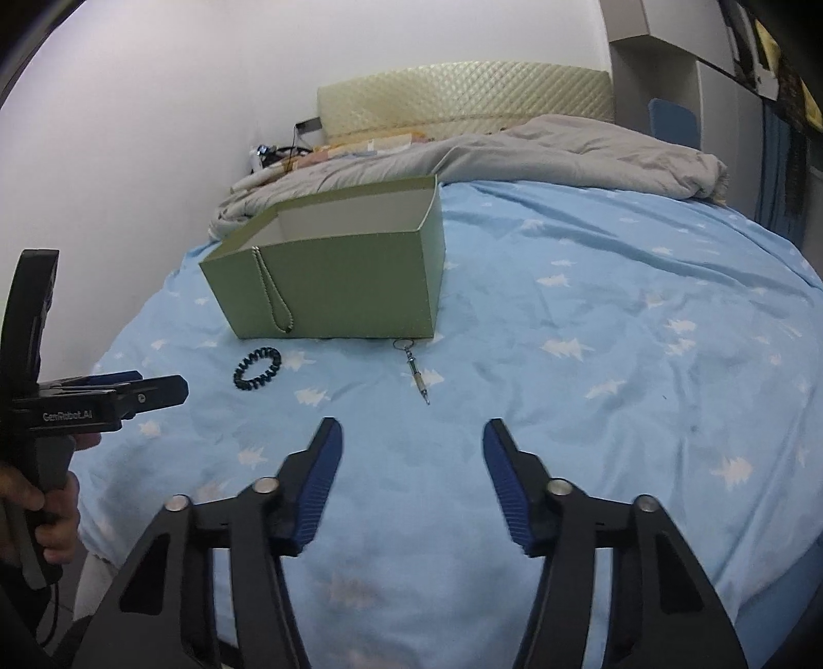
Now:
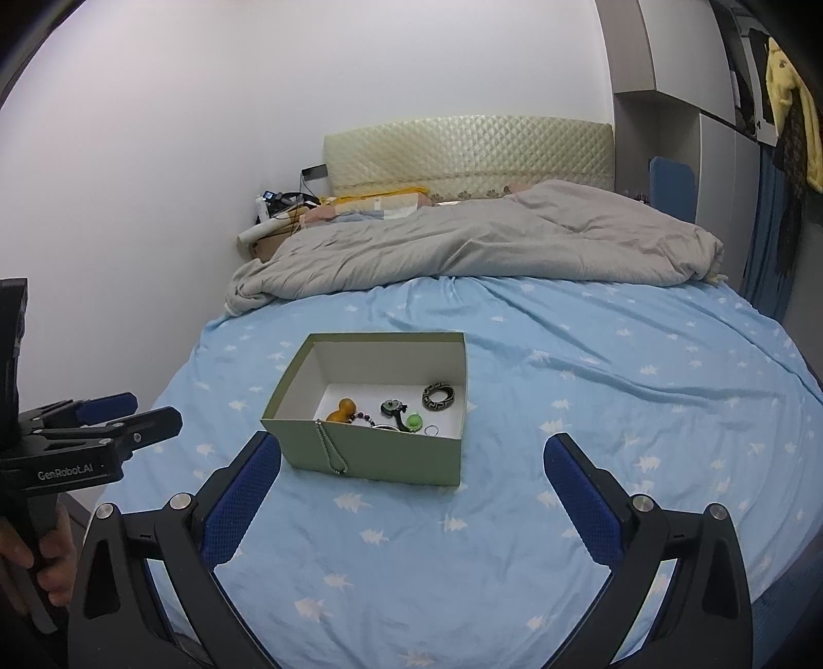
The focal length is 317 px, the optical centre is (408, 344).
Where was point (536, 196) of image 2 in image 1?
[531, 128]
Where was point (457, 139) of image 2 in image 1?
[451, 84]
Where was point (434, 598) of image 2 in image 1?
[384, 482]
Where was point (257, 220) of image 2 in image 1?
[251, 172]
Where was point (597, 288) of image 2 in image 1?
[597, 191]
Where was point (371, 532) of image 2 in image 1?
[309, 393]
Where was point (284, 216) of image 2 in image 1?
[277, 165]
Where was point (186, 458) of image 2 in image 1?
[136, 351]
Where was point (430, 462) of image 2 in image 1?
[388, 285]
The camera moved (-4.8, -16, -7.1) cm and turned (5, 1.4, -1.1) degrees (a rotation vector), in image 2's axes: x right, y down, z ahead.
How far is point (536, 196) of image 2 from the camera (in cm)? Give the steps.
Same point in image 1: (531, 128)
Lens distortion: too large to triangulate
Depth ≈ 117.7 cm
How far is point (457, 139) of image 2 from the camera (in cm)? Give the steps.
Same point in image 1: (451, 84)
Lens distortion: too large to triangulate
Depth ≈ 150.7 cm
